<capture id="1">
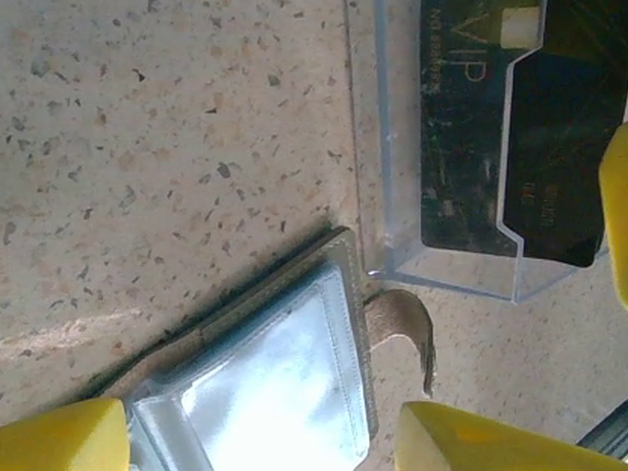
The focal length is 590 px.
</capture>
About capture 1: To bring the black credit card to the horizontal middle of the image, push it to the left.
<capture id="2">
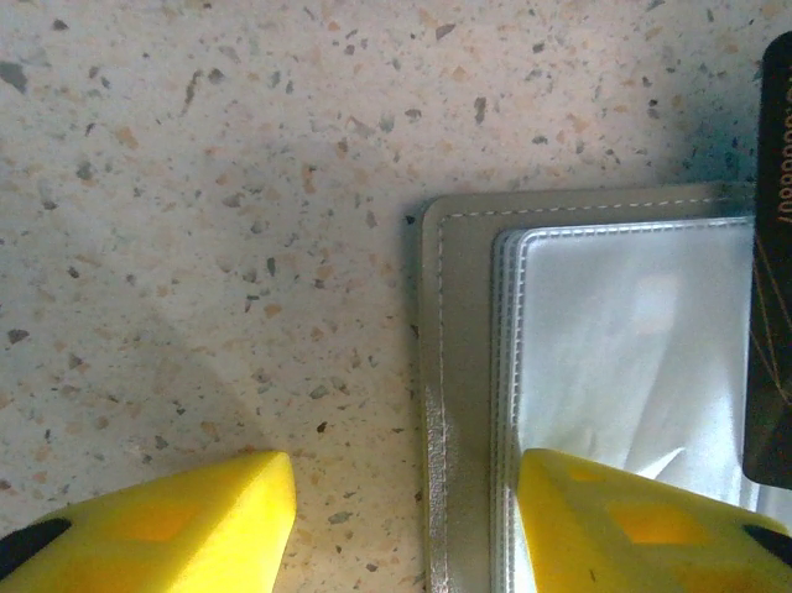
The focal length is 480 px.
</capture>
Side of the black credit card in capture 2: right.
